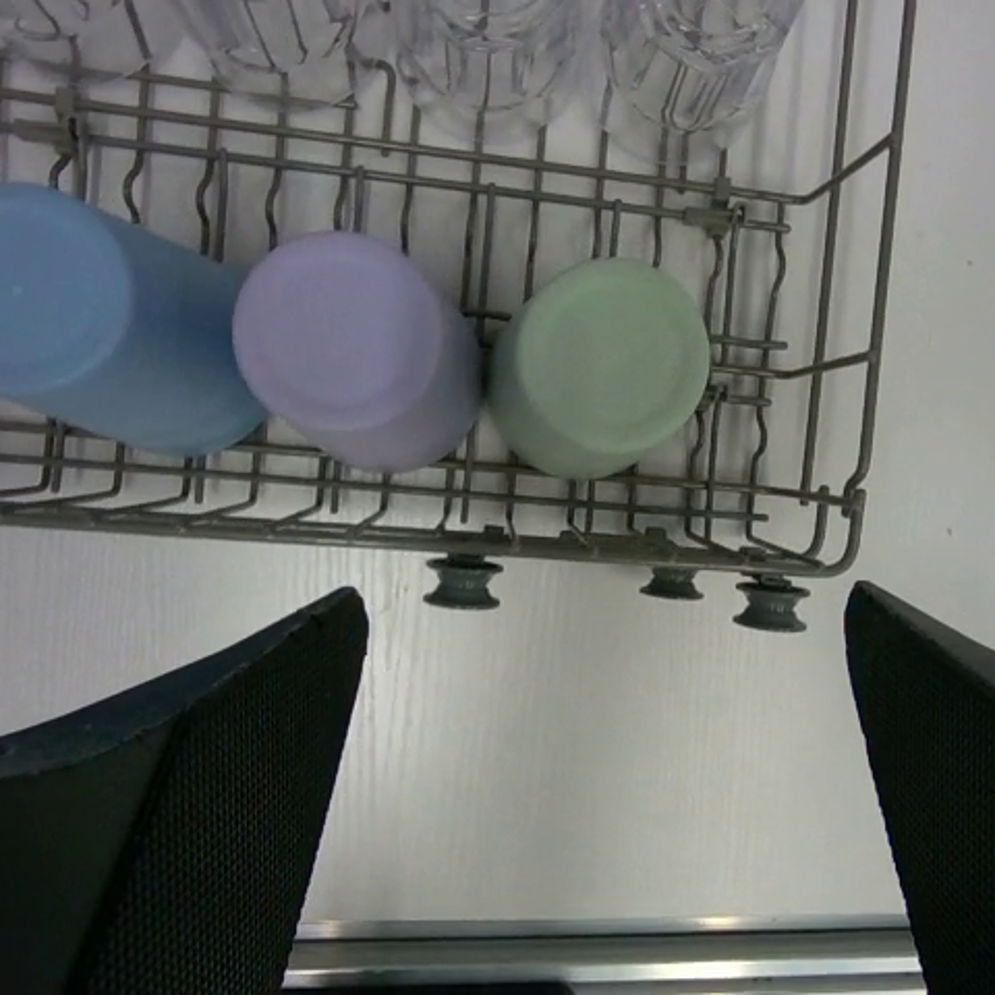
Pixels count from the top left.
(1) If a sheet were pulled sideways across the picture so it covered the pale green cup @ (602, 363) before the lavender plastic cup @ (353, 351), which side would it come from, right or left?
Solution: right
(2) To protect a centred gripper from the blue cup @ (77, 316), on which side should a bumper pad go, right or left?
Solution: left
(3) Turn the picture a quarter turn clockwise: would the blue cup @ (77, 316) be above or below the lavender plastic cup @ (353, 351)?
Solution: above
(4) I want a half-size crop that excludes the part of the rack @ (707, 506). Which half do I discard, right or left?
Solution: right
